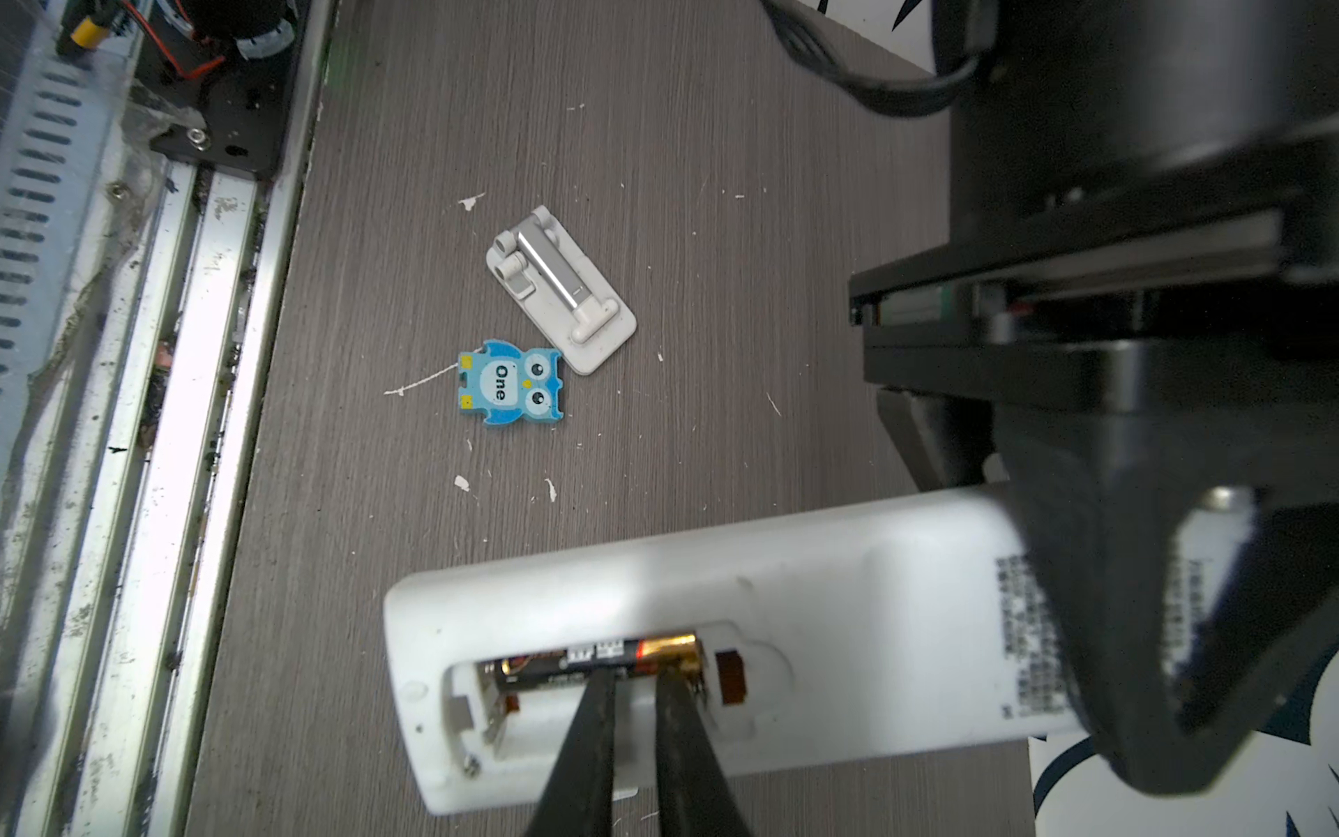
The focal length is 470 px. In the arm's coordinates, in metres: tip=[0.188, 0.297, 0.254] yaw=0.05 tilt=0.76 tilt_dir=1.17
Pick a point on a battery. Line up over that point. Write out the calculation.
Battery: at (634, 658)
Going straight down, the gripper lands at: (633, 691)
Error right in the picture ≈ 0.000 m
Error up in the picture ≈ 0.006 m
Picture right, in the arm's axes = (cos(yaw), sin(yaw)) = (cos(0.05), sin(0.05)) = (0.999, 0.050)
Picture up, in the arm's axes = (-sin(yaw), cos(yaw)) = (-0.050, 0.999)
Move = error right × picture right + error up × picture up = 0.000 × (0.999, 0.050) + 0.006 × (-0.050, 0.999) = (0.000, 0.006) m
New position = tip + move = (0.188, 0.297) + (0.000, 0.006) = (0.188, 0.303) m
Length of the move = √(0.000² + 0.006²) = 0.006 m
Lined up to begin with (within 0.02 m)? 0.006 < 0.02, so yes
